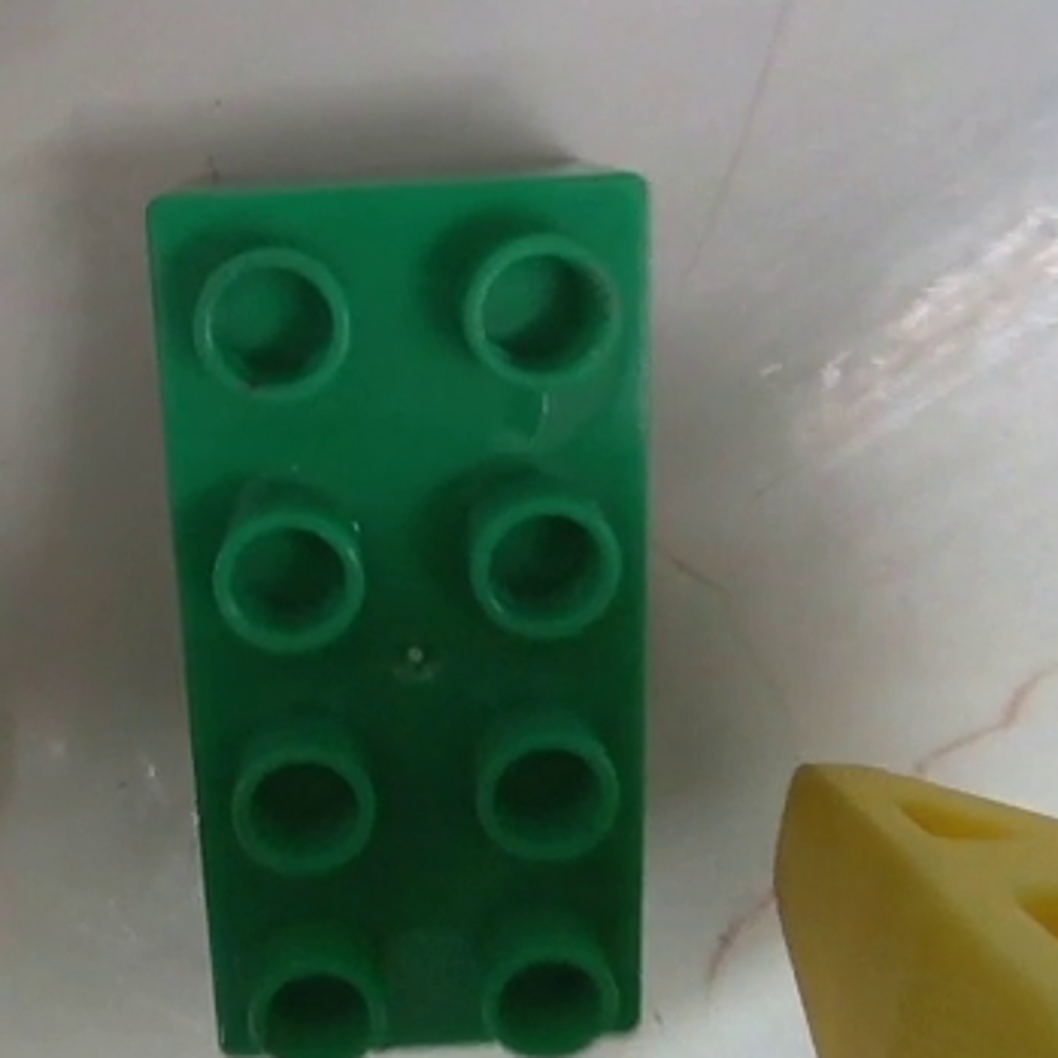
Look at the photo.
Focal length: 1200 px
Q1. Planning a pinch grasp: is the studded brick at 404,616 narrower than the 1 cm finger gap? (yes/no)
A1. No

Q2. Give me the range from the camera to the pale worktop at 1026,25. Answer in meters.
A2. 0.092 m

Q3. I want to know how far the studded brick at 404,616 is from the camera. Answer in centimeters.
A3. 8.0 cm

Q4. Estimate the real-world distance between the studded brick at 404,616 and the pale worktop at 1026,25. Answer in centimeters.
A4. 6.6 cm

